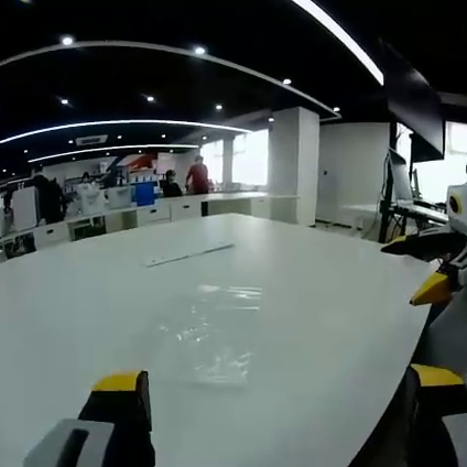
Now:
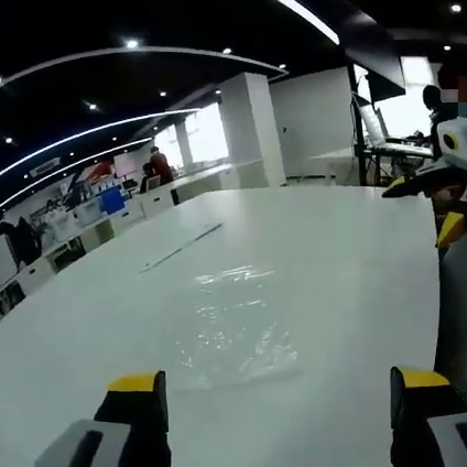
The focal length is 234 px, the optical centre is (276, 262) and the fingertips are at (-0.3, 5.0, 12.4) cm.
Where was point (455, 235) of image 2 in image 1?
[436, 295]
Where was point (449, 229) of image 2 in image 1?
[429, 288]
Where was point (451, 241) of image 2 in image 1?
[430, 302]
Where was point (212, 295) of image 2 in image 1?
[206, 305]
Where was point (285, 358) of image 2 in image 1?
[237, 374]
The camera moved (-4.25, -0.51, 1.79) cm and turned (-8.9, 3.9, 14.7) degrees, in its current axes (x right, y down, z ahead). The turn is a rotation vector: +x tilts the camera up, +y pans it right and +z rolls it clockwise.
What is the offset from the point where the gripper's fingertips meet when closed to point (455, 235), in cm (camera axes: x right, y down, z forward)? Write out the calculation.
Same point in image 1: (436, 295)
Lens distortion: too large to triangulate
Depth ≈ 21.4 cm
Right of the camera ≈ 21.1 cm
Down from the camera ≈ -3.2 cm
Offset = (right, down, depth) − fingertips = (21.1, -3.2, 21.4) − (-0.3, 5.0, 12.4) = (21.4, -8.2, 9.0) cm
Is that point where the fingertips would close? no
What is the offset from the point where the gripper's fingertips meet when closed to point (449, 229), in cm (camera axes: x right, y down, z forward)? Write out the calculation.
Same point in image 1: (429, 288)
Lens distortion: too large to triangulate
Depth ≈ 21.4 cm
Right of the camera ≈ 20.1 cm
Down from the camera ≈ -3.8 cm
Offset = (right, down, depth) − fingertips = (20.1, -3.8, 21.4) − (-0.3, 5.0, 12.4) = (20.4, -8.8, 9.0) cm
Is that point where the fingertips would close? no
